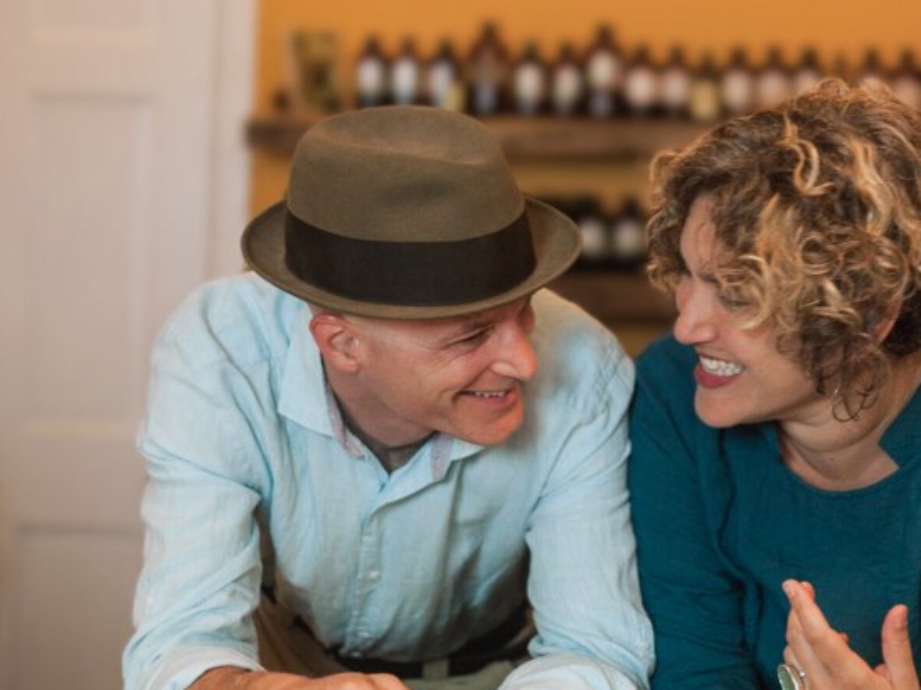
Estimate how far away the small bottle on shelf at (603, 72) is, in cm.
422.3
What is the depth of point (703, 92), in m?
4.20
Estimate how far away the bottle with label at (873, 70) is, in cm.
423.4
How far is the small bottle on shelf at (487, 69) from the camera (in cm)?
423.8
